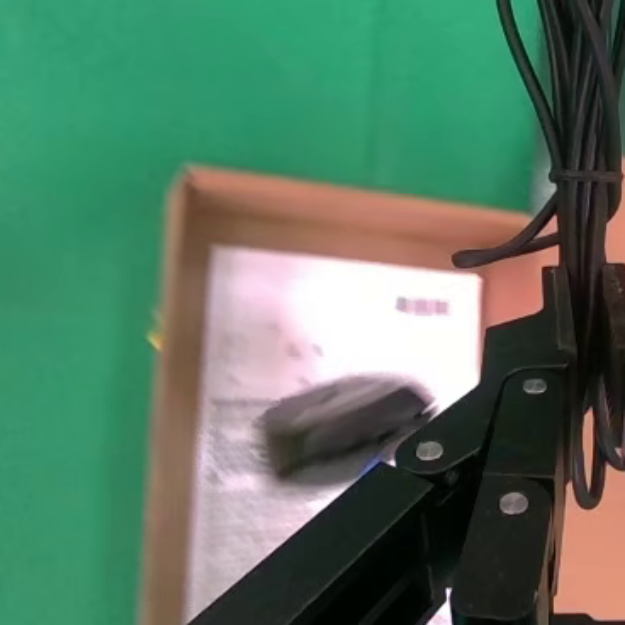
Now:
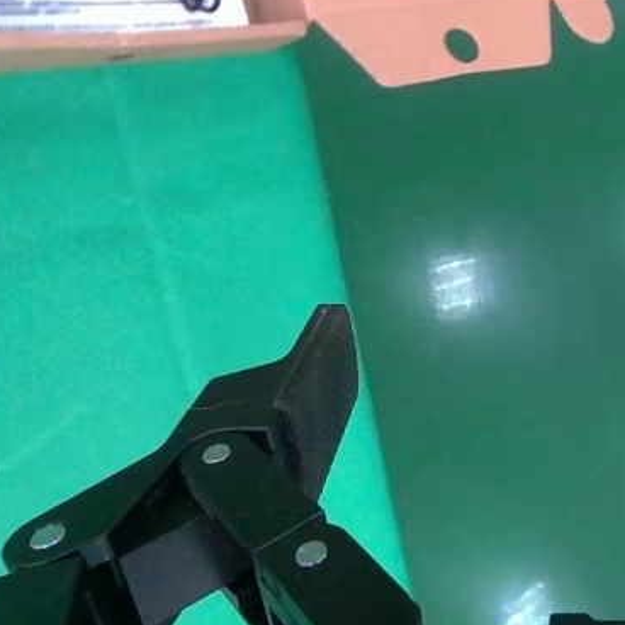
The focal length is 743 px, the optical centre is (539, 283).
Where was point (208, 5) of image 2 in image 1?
hidden
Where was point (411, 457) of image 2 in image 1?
out of view
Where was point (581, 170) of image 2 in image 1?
out of view
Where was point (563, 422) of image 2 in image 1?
out of view
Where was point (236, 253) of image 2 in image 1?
out of view
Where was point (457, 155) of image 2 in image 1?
out of view
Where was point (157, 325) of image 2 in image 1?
out of view
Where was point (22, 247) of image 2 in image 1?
out of view
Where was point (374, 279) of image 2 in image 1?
out of view
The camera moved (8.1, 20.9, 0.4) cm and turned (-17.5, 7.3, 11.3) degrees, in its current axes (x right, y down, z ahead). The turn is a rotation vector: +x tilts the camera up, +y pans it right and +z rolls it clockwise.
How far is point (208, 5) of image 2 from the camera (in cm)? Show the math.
Same point in image 1: hidden, so can't triangulate
Depth by eye ≈ 40.0 cm
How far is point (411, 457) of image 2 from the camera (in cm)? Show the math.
Same point in image 1: out of view, so can't triangulate
Depth by eye ≈ 49.4 cm
